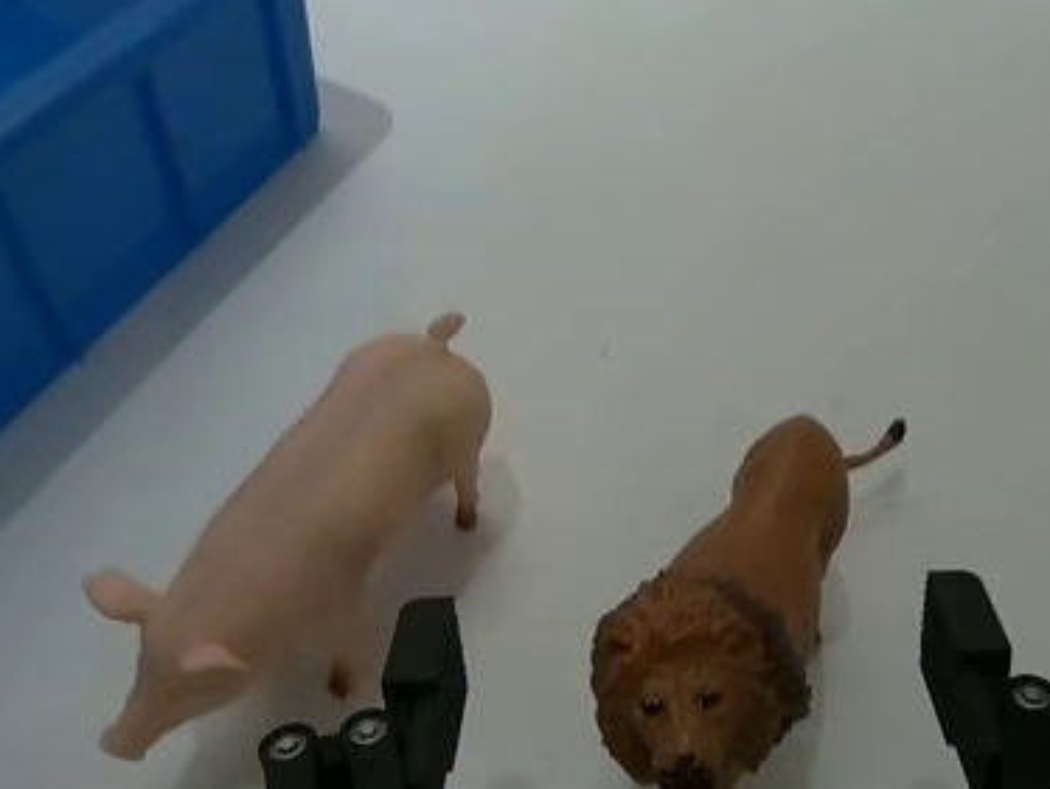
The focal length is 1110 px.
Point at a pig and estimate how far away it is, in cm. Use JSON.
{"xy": [268, 579], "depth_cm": 18.1}
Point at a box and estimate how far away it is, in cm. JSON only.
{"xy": [37, 32], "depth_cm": 34.3}
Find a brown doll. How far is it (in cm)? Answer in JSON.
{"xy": [700, 658], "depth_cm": 16.6}
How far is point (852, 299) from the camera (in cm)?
30.2
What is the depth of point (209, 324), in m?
0.274
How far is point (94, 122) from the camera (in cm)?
23.6
